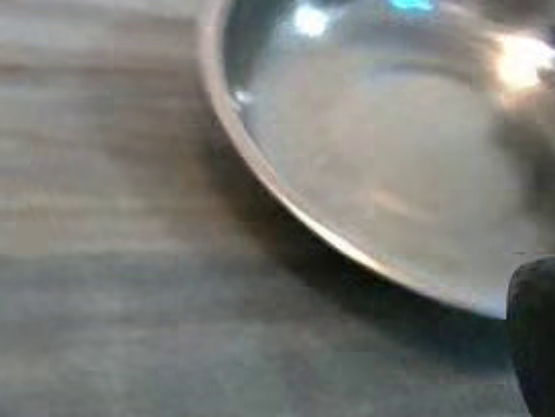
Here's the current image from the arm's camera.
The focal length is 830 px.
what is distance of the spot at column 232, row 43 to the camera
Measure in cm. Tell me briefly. Estimated at 25.7cm.
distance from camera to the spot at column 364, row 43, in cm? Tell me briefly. Around 30.7cm.
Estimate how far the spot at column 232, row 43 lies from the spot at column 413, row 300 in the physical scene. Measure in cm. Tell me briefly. Around 9.5cm, point to point.
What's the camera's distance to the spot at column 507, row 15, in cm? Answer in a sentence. The camera is 31.6cm from the spot at column 507, row 15.
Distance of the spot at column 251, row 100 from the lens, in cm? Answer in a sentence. The depth is 27.0cm.
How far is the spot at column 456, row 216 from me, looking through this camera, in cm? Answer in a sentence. It's roughly 26.8cm from the lens.
